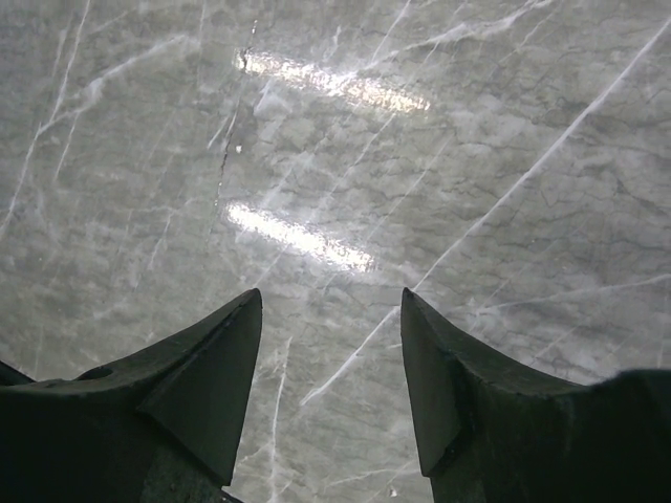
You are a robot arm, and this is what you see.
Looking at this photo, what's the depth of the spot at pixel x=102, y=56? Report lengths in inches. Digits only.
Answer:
11.0
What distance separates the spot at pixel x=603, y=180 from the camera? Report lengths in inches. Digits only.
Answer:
7.9
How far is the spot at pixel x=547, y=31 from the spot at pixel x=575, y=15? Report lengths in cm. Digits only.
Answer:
1.3
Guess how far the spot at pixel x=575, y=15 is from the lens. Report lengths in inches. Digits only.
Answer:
7.6
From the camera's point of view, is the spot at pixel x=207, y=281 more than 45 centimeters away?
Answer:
Nope.
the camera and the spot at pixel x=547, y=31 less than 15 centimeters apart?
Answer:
Nope.
